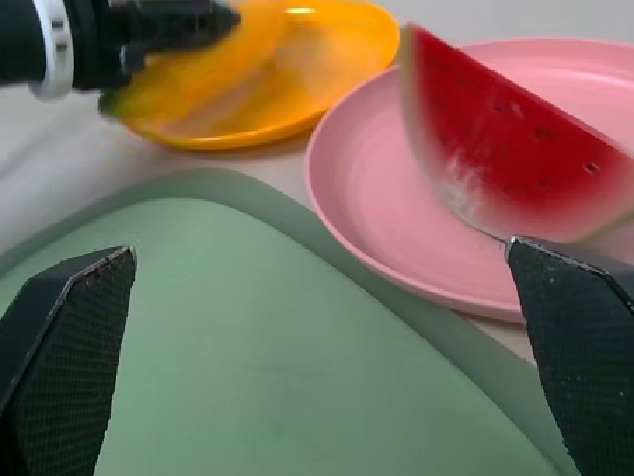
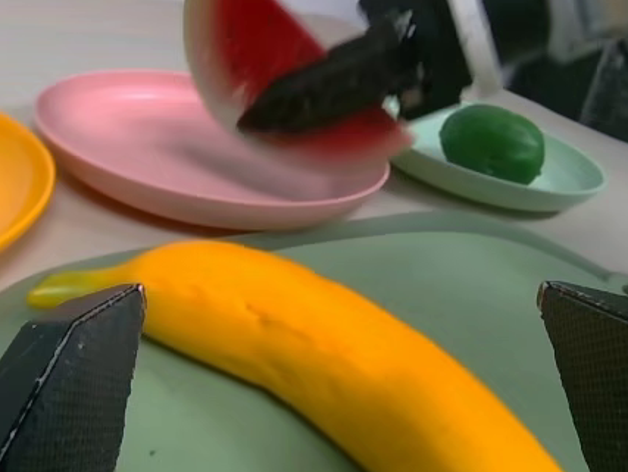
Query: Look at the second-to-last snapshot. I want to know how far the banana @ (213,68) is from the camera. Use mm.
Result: 324 millimeters
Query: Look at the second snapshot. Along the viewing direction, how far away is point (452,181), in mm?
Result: 373 millimeters
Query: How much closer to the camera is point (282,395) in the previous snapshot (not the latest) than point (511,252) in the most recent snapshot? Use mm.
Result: 124 millimeters
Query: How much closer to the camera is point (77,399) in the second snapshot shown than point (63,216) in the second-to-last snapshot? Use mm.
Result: 251 millimeters
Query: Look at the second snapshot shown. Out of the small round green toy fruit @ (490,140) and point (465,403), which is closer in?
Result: point (465,403)
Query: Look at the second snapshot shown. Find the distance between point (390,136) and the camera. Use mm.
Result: 274 millimeters
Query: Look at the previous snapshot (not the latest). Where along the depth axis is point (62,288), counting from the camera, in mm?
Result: 72 millimeters
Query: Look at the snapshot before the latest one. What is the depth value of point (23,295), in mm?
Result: 71 millimeters
